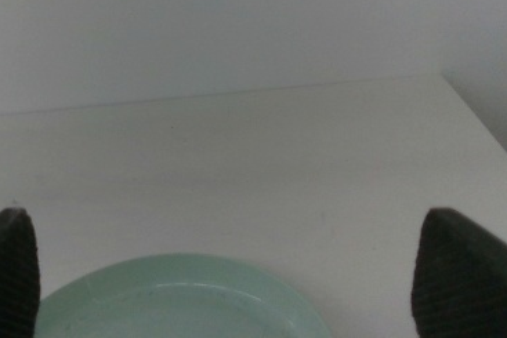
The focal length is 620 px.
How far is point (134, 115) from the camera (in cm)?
64.4
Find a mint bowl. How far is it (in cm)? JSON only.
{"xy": [181, 297], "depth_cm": 38.2}
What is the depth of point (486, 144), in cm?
51.4
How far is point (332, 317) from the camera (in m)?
0.36
